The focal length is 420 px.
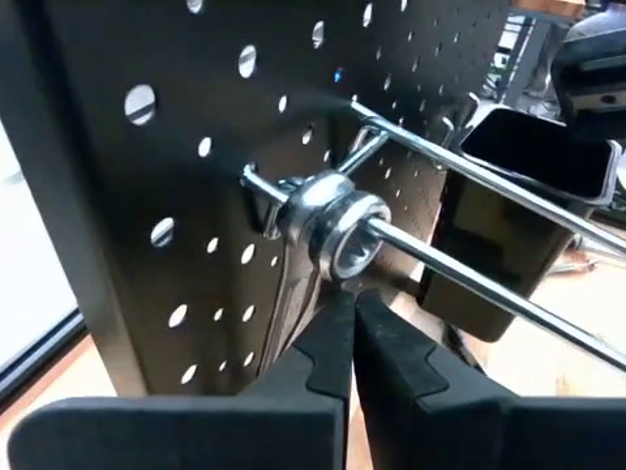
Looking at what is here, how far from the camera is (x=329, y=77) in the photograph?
117 mm

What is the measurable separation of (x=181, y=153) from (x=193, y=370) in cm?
6.1

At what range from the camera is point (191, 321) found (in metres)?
0.10

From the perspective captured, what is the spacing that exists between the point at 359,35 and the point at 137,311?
0.312 ft

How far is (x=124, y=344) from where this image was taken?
0.09 meters

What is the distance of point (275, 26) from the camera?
9.1 cm

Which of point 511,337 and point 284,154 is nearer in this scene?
point 284,154

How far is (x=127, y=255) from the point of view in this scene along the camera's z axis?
0.08 metres

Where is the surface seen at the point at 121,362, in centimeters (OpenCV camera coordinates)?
(-4.4, 2.9, 9.6)

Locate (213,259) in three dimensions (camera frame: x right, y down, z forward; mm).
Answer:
(-24, 6, 103)

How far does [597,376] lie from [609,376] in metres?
0.01

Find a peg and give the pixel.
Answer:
(509, 294)

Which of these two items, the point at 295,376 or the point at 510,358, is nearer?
the point at 295,376

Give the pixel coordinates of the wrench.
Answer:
(334,234)

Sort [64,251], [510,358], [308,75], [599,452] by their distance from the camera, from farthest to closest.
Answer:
[510,358] > [308,75] > [64,251] > [599,452]

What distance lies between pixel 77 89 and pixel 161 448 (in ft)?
0.17

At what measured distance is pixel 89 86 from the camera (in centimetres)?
6.3

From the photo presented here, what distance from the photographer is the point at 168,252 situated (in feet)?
0.29

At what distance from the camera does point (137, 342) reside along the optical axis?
0.300ft
